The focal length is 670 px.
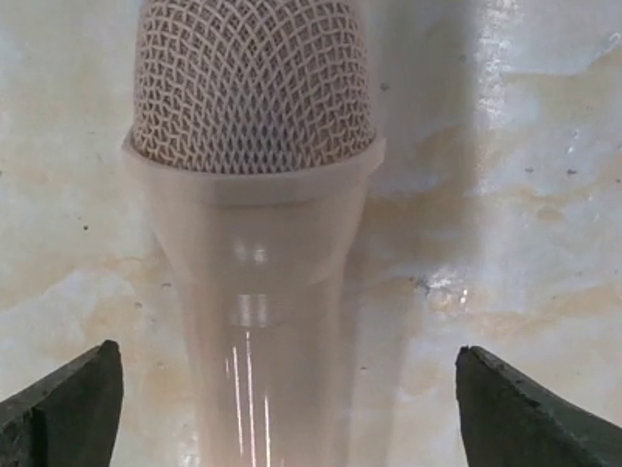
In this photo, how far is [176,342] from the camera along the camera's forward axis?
18.2cm

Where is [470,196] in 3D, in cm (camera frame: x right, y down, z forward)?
(3.9, -0.9, 16.3)

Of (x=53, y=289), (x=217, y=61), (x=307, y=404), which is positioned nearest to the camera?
(x=217, y=61)

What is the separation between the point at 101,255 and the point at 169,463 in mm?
70

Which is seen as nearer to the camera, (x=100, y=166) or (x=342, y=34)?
(x=342, y=34)

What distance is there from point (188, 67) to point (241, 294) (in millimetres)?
44

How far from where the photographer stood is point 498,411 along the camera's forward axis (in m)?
0.11

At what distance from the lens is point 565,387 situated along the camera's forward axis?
0.604 ft

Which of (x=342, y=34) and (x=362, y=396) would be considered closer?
(x=342, y=34)

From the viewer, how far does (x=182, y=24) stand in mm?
116

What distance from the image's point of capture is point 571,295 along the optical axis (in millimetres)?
173

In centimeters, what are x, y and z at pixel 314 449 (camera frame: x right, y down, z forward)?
(0.1, 5.4, 16.4)

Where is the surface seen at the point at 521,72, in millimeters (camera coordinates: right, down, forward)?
(47, -36, 151)

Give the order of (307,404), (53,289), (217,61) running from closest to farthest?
1. (217,61)
2. (307,404)
3. (53,289)

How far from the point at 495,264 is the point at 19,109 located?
0.12m

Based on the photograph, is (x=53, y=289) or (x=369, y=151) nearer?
(x=369, y=151)

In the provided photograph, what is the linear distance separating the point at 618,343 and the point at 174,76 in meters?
0.13

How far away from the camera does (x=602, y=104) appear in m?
0.15

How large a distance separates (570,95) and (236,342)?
0.303 feet

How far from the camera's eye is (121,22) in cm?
15.0

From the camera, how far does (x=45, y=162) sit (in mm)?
163

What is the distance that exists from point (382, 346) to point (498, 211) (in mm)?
47

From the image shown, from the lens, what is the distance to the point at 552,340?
0.18 meters
